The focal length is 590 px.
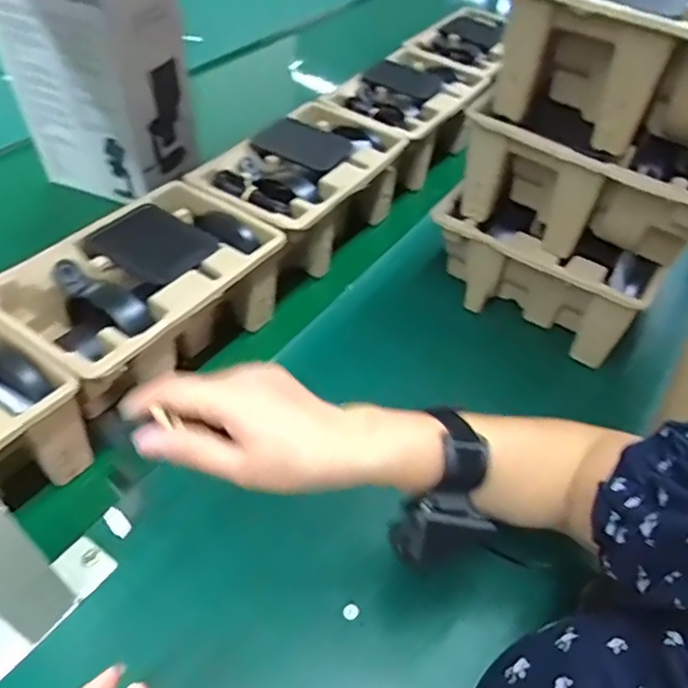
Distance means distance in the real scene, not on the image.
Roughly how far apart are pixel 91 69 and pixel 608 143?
52.3 cm

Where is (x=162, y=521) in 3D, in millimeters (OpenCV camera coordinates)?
(-139, 137, 467)

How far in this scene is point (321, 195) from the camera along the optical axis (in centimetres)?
64.6

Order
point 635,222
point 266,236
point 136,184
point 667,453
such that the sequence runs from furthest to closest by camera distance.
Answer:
point 136,184 > point 266,236 > point 635,222 > point 667,453

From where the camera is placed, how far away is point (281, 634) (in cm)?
43.6

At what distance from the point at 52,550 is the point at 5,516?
173 millimetres

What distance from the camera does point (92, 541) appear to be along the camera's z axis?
1.497 ft

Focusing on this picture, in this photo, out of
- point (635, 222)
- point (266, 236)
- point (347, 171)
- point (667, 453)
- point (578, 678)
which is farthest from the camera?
point (347, 171)

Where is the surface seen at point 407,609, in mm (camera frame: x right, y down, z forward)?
(47, 195, 429)

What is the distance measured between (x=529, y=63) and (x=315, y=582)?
1.441 feet

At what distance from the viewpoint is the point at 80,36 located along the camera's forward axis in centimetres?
62.9

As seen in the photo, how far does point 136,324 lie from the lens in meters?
0.510

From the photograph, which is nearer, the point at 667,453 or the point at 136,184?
the point at 667,453

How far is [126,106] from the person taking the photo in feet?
2.197

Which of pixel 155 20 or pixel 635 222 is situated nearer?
pixel 635 222

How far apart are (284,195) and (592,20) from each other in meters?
0.324

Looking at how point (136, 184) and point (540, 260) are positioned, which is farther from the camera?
point (136, 184)

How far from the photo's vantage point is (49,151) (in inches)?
29.53

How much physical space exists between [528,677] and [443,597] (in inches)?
6.27

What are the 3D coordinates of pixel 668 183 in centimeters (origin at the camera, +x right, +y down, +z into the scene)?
(25.4, -12.5, 44.4)

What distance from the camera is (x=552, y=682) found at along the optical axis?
257 millimetres

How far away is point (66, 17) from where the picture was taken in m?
0.622

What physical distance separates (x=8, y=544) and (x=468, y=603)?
297mm
